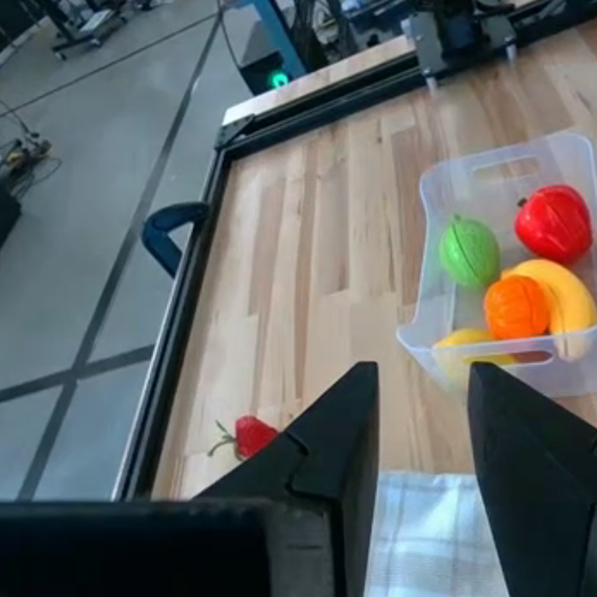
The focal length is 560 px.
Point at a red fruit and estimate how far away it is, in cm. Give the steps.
Pixel: (553, 219)
Edges: (530, 197), (585, 252)
Size in the image = sqrt((585 - 530)**2 + (252 - 197)**2) = 78 px
Actual size ~ 5.9 cm
Distance from the camera = focal length * actual size / size in the image = 560 * 5.9 / 78 = 42.4 cm
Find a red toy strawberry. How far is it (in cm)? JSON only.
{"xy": [253, 432], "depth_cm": 44.6}
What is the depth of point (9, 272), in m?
2.965
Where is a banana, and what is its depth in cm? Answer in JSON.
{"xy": [575, 315], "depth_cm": 38.4}
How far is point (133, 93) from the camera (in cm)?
413.3
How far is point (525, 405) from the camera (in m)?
0.085
